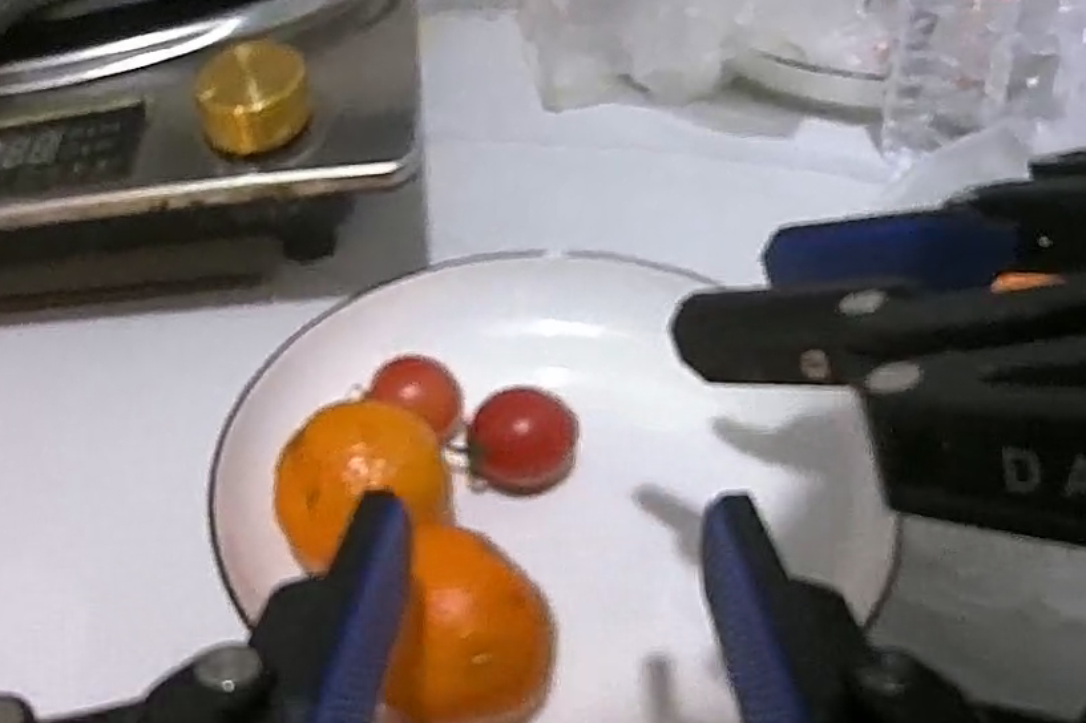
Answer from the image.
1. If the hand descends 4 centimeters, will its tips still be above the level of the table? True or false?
True.
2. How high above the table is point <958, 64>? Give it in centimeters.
6.8 centimeters.
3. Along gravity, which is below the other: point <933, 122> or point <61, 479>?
Point <61, 479>.
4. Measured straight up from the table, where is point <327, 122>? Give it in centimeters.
7.0 centimeters.
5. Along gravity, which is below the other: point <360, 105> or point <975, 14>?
Point <360, 105>.
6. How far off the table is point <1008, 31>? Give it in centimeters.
9.0 centimeters.
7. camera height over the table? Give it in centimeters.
17.8 centimeters.
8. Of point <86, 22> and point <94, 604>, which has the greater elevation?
Point <86, 22>.
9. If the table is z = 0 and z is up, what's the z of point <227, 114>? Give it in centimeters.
8.5 centimeters.
